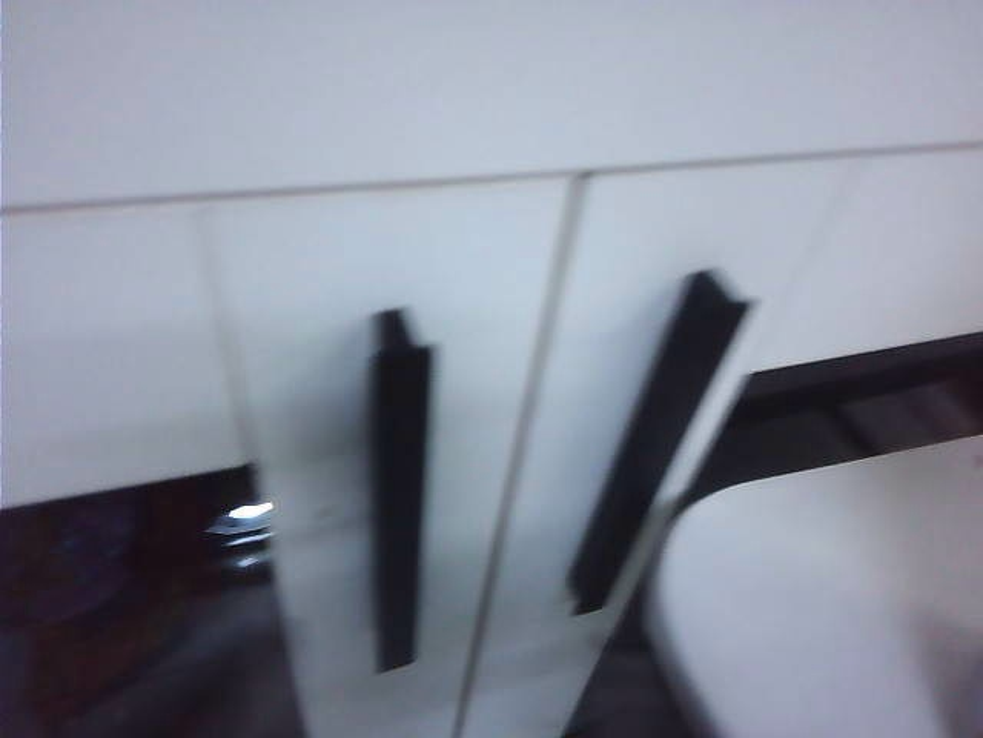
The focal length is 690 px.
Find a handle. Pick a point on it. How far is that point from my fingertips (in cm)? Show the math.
Where the fingertips would meet: pixel (436, 650), depth ≈ 9.5 cm
Handle: pixel (401, 365), depth ≈ 12.8 cm
Ahead = object depth - fingertip depth = 12.8 - 9.5 = 3.3 cm
Right of the fingertips ≈ -1.0 cm
Down from the fingertips ≈ -3.9 cm
Straight-line distance = √(ahead² + right² + down²) = √(3.3² + (-1.0)² + (-3.9)²) = 5.2 cm
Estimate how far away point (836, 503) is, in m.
0.229
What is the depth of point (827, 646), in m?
0.191
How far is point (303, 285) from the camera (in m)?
0.126
